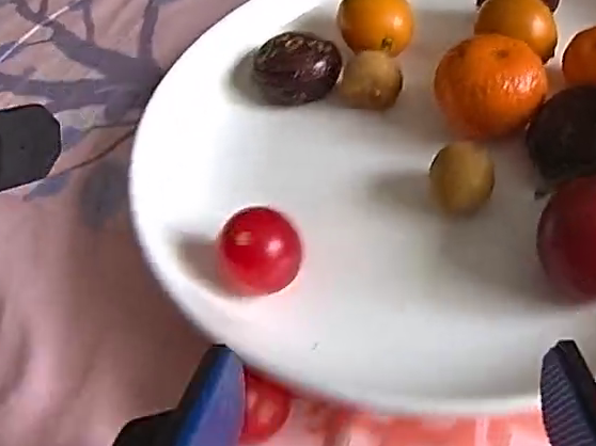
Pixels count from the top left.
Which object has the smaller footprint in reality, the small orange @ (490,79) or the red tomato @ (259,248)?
The red tomato
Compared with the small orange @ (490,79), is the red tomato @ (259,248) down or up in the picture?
Down
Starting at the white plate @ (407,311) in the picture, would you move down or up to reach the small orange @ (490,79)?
Up
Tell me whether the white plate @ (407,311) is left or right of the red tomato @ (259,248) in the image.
Right
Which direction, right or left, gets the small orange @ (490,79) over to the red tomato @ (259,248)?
Left
